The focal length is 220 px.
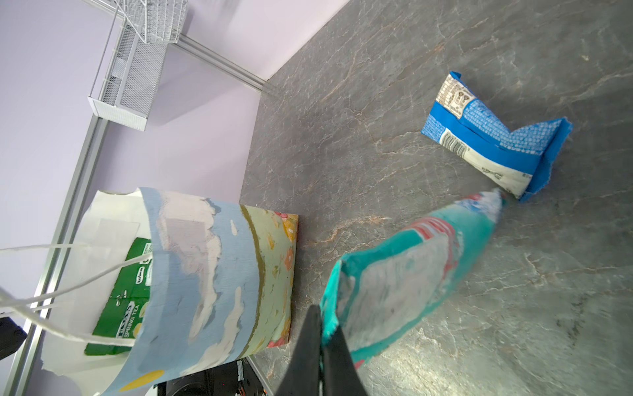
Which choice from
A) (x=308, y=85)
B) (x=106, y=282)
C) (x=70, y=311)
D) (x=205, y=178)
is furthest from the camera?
(x=205, y=178)

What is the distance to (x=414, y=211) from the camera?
24.8cm

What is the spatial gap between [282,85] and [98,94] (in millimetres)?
473

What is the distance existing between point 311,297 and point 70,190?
62.5cm

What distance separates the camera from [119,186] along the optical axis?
596mm

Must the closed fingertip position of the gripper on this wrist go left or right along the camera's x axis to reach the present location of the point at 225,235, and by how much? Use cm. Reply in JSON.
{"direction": "left", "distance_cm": 10.4}

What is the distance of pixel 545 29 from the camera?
191 millimetres

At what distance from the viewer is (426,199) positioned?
241 mm

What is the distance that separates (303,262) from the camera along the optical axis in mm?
391

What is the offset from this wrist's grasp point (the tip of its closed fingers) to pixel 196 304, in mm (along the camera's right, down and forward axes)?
(-109, 42, 103)

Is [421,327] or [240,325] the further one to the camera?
[240,325]

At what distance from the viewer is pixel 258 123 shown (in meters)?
0.751

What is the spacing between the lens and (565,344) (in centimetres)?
14.7

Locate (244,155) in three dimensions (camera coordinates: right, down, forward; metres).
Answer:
(-0.264, -0.124, 0.796)

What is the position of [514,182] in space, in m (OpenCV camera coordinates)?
(0.155, -0.007, 0.174)

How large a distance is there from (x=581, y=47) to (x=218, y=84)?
82.7 cm

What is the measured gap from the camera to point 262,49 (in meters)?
0.669

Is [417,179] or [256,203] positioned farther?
[256,203]

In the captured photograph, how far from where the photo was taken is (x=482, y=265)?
0.627ft

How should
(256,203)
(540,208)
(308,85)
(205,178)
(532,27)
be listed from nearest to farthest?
(540,208), (532,27), (308,85), (256,203), (205,178)

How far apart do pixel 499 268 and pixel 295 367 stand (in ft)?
0.642

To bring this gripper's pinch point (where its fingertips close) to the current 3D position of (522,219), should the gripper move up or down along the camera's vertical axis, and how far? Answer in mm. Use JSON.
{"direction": "up", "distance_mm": 31}

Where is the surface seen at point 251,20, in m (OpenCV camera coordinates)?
(-0.175, -0.418, 0.577)

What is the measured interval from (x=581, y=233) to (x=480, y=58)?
173mm

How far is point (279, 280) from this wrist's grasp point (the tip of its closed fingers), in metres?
0.245

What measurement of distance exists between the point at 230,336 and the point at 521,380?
10.07 inches

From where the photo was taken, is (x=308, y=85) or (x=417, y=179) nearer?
(x=417, y=179)
